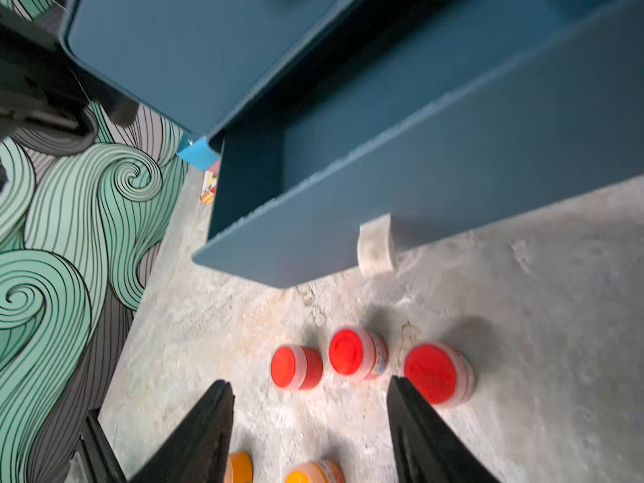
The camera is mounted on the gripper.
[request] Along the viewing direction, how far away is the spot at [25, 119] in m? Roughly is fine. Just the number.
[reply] 0.17
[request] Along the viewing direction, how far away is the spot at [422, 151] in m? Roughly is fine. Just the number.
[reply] 0.08
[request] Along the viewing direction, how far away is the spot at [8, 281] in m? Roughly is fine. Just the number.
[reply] 0.46
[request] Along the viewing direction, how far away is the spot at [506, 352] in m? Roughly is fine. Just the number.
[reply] 0.16
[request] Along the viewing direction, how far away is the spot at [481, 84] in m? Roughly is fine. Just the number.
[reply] 0.07
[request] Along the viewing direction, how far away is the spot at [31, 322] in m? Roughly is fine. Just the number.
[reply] 0.48
